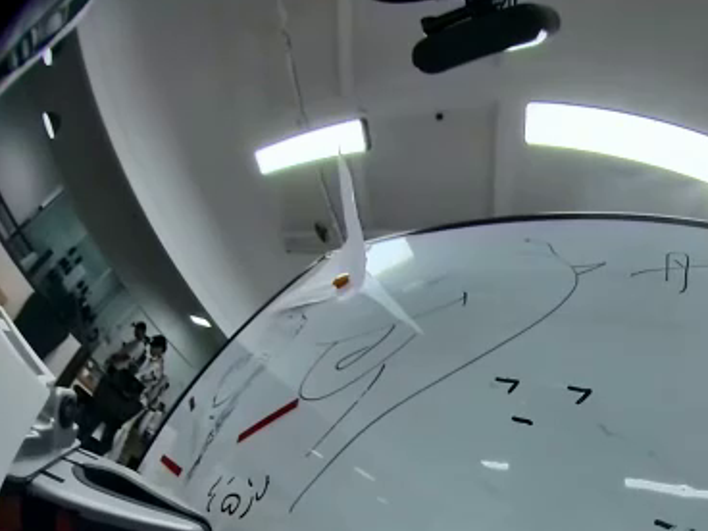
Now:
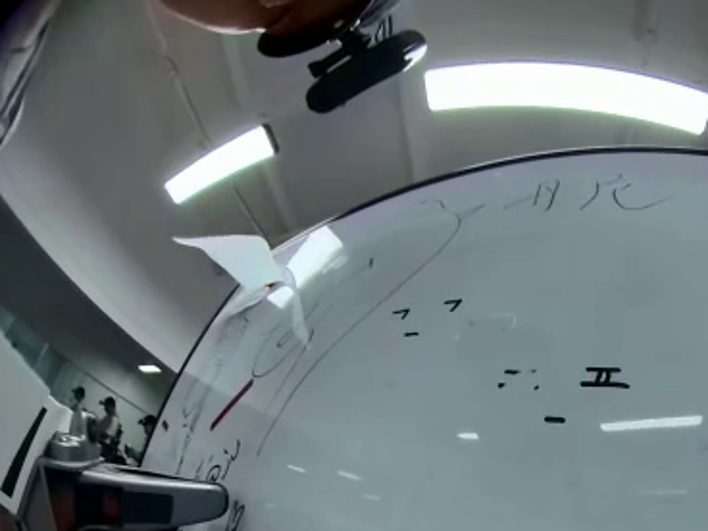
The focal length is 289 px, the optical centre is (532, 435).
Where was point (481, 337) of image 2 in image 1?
[620, 455]
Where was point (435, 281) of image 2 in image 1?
[552, 351]
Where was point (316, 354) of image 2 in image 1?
[388, 400]
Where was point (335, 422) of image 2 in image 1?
[405, 512]
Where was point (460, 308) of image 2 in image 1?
[589, 402]
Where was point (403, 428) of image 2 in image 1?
out of view
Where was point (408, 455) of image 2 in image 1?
out of view
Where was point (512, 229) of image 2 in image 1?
[645, 306]
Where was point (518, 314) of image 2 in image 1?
[666, 434]
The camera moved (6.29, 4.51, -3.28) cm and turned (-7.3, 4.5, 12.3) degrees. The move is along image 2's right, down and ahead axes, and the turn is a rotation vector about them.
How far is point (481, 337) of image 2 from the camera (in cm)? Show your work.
Match in image 1: (620, 455)
Lens distortion: small
Corrected for the turn = (620, 455) rotated by (7.3, -4.5, -12.3) degrees = (594, 402)
Disparity in x = 594 - 481 = 113 px
Pixels from centre = 594 - 532 = 62 px
Depth = (focal length × move right - pixels from centre × move ahead) / disparity = (289 × 6.29 - 62 × (-3.28)) / 113 = (1817.81 - (-203.36)) / 113 = 2021.17 / 113 = 17.9 cm
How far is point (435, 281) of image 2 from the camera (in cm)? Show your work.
Match in image 1: (552, 351)
Lens distortion: too large to triangulate
Depth by eye ≈ 21.4 cm
